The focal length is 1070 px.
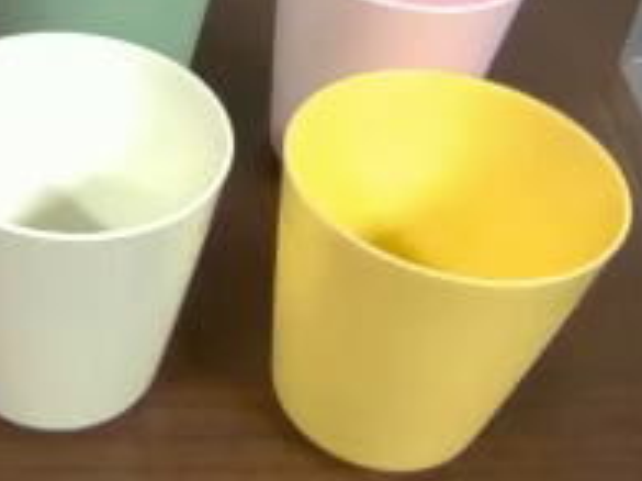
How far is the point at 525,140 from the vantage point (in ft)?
0.938

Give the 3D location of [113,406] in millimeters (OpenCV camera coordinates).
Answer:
(-56, 45, 285)

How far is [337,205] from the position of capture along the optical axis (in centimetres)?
29.8

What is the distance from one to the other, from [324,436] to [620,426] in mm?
88

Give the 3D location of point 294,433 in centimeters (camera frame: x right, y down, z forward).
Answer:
(-0.9, 5.2, 30.0)

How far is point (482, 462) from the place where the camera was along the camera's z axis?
1.005 feet

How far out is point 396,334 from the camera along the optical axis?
24.8 cm

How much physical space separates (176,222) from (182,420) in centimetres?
8.4

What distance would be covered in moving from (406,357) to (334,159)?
0.060m

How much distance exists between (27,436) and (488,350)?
120 millimetres

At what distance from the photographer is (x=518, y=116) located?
0.285m

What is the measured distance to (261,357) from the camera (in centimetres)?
31.7

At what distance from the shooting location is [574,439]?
31.9cm

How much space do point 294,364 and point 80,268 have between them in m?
0.077

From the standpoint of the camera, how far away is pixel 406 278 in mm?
232

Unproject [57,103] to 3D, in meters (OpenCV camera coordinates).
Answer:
(-0.070, -0.037, 0.279)

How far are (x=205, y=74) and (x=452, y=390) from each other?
196 millimetres

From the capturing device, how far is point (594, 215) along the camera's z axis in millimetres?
267
